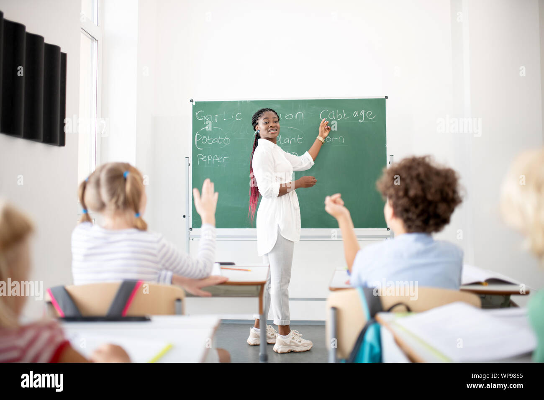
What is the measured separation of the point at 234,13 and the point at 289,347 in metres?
3.11

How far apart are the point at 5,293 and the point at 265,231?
2154 millimetres

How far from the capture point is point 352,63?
3.72 metres

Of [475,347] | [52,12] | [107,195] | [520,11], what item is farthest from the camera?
[520,11]

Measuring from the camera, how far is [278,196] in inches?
112

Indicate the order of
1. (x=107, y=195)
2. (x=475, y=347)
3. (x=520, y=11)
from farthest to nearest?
(x=520, y=11) → (x=107, y=195) → (x=475, y=347)

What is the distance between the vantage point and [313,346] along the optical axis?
10.0ft

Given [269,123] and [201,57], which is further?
[201,57]

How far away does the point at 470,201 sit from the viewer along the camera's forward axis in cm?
338

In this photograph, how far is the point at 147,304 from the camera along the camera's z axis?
1304 mm

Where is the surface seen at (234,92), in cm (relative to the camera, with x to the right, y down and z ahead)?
(-37, -106, 382)

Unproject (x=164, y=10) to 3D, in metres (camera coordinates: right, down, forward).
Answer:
(-1.08, -1.90, 3.90)

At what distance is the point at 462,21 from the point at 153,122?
9.99ft

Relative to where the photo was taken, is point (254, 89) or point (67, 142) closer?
point (67, 142)

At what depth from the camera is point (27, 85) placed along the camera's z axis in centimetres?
230

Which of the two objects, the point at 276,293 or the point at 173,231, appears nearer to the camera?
the point at 276,293

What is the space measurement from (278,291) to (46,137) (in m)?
1.84

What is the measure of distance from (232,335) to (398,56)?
9.75ft

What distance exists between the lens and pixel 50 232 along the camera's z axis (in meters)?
2.50

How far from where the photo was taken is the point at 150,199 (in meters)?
3.86

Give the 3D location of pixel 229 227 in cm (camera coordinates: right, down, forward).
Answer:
(-40, 26, 358)

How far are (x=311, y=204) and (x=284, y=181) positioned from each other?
0.71 meters

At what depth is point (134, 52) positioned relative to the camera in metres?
3.61
